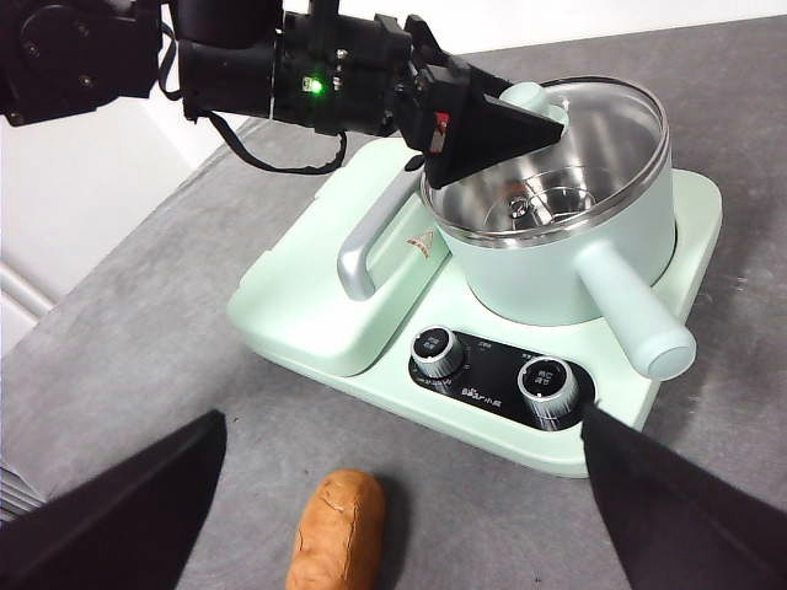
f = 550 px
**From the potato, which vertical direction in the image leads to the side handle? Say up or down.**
Up.

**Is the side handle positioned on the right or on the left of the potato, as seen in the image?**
Right.

